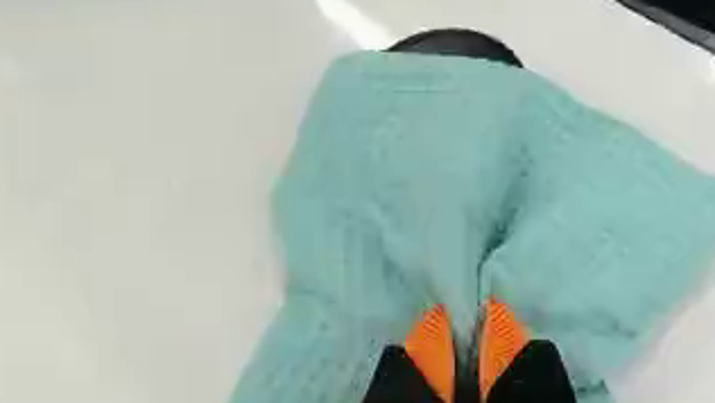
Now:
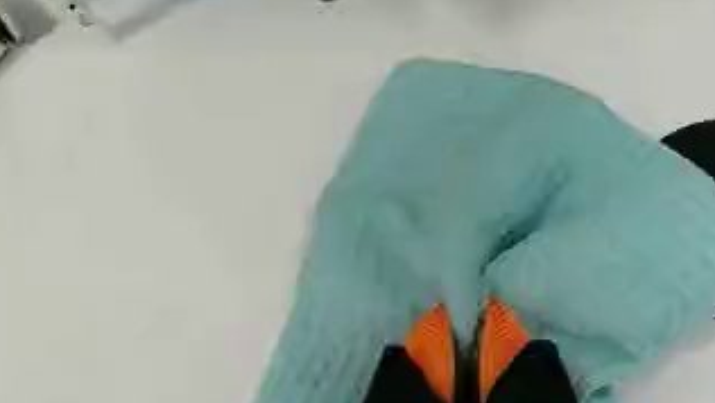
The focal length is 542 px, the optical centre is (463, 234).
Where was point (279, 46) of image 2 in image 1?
[71, 19]
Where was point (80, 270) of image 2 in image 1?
out of view
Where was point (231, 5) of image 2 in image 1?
out of view
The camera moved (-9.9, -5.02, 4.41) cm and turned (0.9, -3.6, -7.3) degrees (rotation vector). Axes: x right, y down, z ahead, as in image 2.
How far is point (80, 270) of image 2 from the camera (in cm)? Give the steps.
In image 1: out of view, so can't triangulate
Estimated depth ≈ 26.5 cm
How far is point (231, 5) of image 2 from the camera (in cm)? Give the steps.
In image 1: out of view, so can't triangulate
Estimated depth ≈ 32.2 cm
